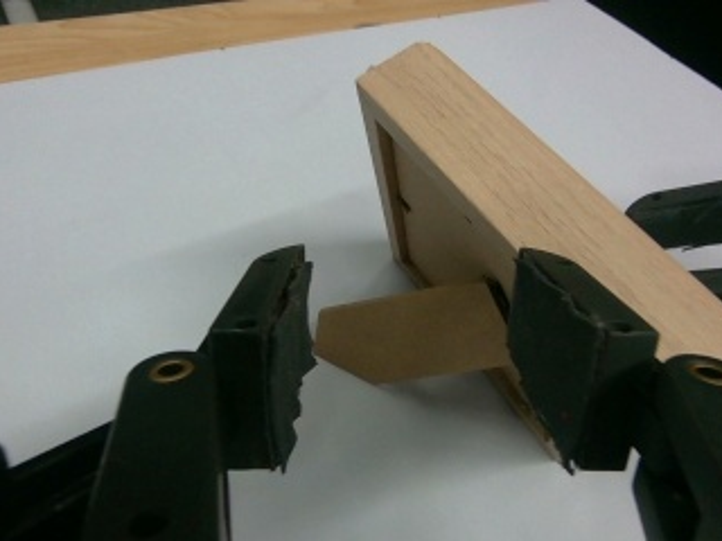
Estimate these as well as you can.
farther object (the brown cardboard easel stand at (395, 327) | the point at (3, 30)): The point at (3, 30).
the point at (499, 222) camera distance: 122 mm.
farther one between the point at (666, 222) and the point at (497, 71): The point at (497, 71).
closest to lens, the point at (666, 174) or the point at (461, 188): The point at (461, 188).
